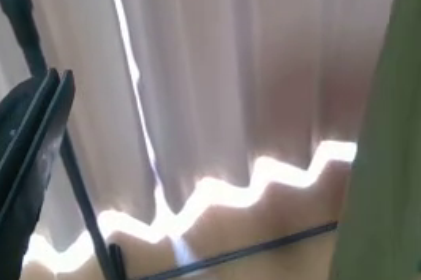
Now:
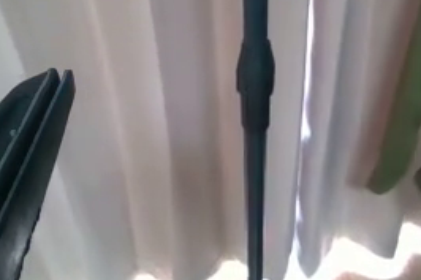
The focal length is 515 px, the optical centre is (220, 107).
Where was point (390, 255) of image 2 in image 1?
[242, 185]
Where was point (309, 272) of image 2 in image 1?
[172, 208]
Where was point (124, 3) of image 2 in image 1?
out of view
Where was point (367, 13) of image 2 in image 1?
out of view
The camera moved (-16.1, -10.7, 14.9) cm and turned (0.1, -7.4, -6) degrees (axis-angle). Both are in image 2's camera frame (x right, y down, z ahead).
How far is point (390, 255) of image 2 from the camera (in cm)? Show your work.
Same point in image 1: (242, 185)
Lens distortion: small
Corrected for the turn = (242, 185) rotated by (-0.1, 7.4, 6) degrees = (301, 192)
Disparity in x = 301 - 390 = -89 px
Pixels from centre = 301 - 220 = 81 px
Depth = (focal length * move right - pixels from centre * move ahead) / disparity = (515 * (-16.1) - 81 * 14.9) / (-89) = (-8291.5 - 1206.9) / (-89) = -9498.4 / (-89) = 106.7 cm
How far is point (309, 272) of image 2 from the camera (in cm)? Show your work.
Same point in image 1: (172, 208)
Lens distortion: small
Corrected for the turn = (172, 208) rotated by (-0.1, 7.4, 6) degrees = (228, 206)
Disparity in x = 228 - 309 = -81 px
Pixels from centre = 228 - 220 = 8 px
Depth = (focal length * move right - pixels from centre * move ahead) / disparity = (515 * (-16.1) - 8 * 14.9) / (-81) = (-8291.5 - 119.2) / (-81) = -8410.7 / (-81) = 103.8 cm
